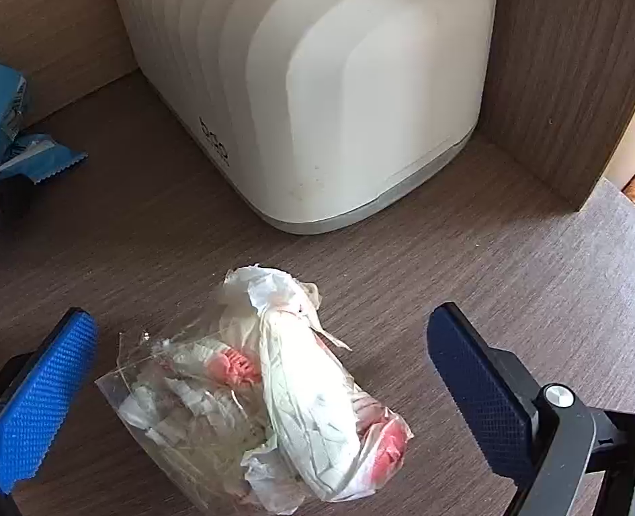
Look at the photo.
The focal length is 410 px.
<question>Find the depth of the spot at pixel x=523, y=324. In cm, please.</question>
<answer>12.9 cm.</answer>
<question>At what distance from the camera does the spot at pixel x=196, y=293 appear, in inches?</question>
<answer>5.5 in.</answer>
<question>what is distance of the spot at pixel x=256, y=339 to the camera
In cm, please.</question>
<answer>8.8 cm.</answer>
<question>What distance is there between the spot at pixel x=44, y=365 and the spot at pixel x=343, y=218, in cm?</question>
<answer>10.0 cm.</answer>
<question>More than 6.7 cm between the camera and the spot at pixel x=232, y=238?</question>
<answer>Yep.</answer>
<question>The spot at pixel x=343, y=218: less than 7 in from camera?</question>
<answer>Yep.</answer>
